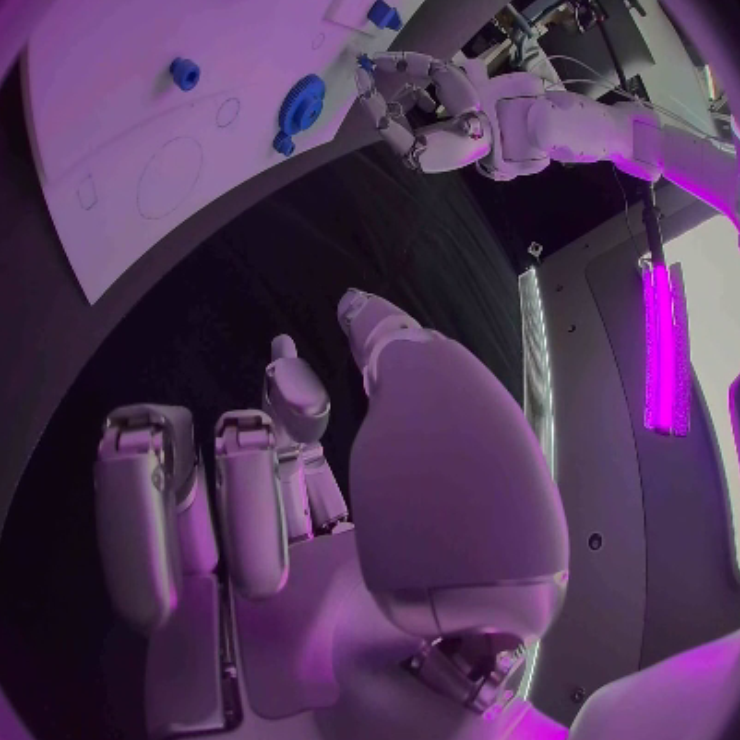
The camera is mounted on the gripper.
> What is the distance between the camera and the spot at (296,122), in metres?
approximately 0.214 metres
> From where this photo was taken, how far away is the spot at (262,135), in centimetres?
approximately 20.3 centimetres
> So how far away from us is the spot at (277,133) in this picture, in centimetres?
approximately 21.9 centimetres
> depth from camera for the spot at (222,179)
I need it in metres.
approximately 0.196 metres
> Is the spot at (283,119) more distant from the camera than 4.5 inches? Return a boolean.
true
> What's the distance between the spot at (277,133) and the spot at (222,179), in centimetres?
approximately 7.7 centimetres
